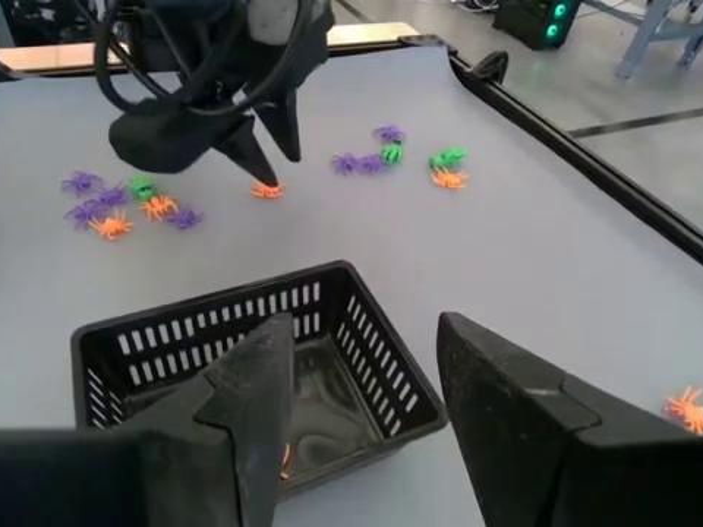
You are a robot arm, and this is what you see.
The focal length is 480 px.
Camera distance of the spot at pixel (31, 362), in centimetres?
Approximately 26.1 cm
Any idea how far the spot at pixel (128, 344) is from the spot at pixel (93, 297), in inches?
Approximately 3.4 in
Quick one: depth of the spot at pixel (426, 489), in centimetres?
Approximately 24.0 cm
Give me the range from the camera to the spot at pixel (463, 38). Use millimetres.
Approximately 3228 mm
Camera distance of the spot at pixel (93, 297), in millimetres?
Approximately 295 mm
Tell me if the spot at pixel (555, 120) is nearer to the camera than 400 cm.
Yes
